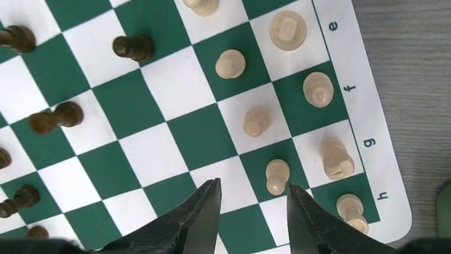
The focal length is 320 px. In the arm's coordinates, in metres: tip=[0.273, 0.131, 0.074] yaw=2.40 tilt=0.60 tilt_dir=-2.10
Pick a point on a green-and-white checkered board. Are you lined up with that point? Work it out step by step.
Green-and-white checkered board: at (159, 133)
Going straight down, the gripper lands at: (266, 154)
Offset right in the image: about -0.072 m
Offset up in the image: about 0.013 m
Image right, in the arm's axes = (cos(yaw), sin(yaw)) = (cos(2.40), sin(2.40)) = (-0.737, 0.675)
Image up, in the arm's axes = (-sin(yaw), cos(yaw)) = (-0.675, -0.737)
Move = offset right * image right + offset up * image up = -0.072 * (-0.737, 0.675) + 0.013 * (-0.675, -0.737) = (0.044, -0.058) m
Goal = tip + move = (0.273, 0.131) + (0.044, -0.058) = (0.317, 0.073) m
Distance to move = sqrt(0.044^2 + (-0.058)^2) = 0.073 m
Lined up (within 0.02 m)? 0.073 >= 0.02, so no
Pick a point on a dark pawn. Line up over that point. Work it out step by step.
Dark pawn: at (138, 47)
Going straight down, the gripper lands at: (266, 154)
Offset right in the image: about -0.071 m
Offset up in the image: about 0.065 m
Image right, in the arm's axes = (cos(yaw), sin(yaw)) = (cos(2.40), sin(2.40)) = (-0.737, 0.675)
Image up, in the arm's axes = (-sin(yaw), cos(yaw)) = (-0.675, -0.737)
Move = offset right * image right + offset up * image up = -0.071 * (-0.737, 0.675) + 0.065 * (-0.675, -0.737) = (0.008, -0.096) m
Goal = tip + move = (0.273, 0.131) + (0.008, -0.096) = (0.281, 0.035) m
Distance to move = sqrt(0.008^2 + (-0.096)^2) = 0.096 m
Lined up before the move (within 0.02 m)? 0.096 >= 0.02, so no
